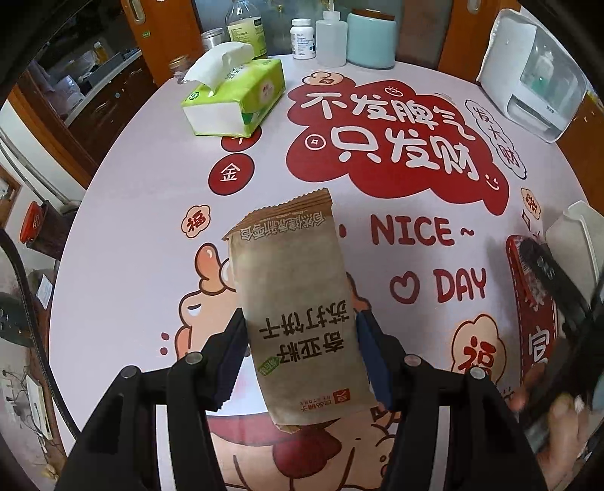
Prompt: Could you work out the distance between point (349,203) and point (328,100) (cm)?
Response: roughly 19.8 cm

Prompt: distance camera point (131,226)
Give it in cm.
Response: roughly 23.1 cm

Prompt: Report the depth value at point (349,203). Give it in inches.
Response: roughly 8.7 in

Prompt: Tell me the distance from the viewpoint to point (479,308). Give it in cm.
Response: roughly 17.3 cm

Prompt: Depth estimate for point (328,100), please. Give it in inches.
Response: roughly 11.6 in

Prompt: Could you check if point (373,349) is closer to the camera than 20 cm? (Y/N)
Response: Y

